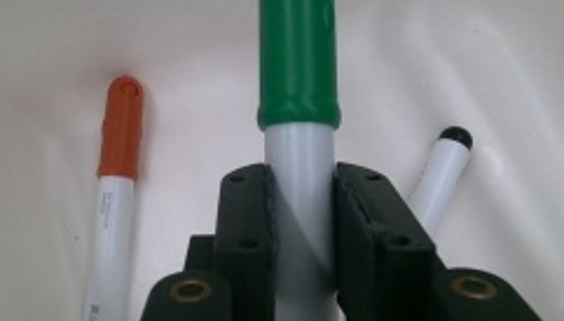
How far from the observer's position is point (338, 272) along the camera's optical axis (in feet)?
0.307

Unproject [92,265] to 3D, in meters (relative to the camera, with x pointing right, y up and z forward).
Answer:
(-0.076, -0.042, 0.200)

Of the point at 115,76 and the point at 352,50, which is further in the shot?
the point at 352,50

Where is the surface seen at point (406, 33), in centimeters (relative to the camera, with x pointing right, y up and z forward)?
(5.8, 5.9, 24.4)

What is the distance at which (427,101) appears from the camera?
0.787ft

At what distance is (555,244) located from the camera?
21.7 cm

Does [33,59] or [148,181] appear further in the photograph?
[148,181]

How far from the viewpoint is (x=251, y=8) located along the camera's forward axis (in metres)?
0.206

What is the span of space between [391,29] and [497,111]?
0.199ft

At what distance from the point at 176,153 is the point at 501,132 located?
0.146 m

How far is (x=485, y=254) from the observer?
0.707ft

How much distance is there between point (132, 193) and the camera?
0.215 meters

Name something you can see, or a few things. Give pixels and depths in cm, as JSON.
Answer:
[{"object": "green-capped marker", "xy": [298, 64], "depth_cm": 9.6}]

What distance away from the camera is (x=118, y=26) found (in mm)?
189

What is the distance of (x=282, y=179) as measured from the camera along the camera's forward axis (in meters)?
0.096

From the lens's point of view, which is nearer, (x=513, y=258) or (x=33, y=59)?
(x=33, y=59)

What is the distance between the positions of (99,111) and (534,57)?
0.191m

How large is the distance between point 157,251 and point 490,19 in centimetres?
18.0
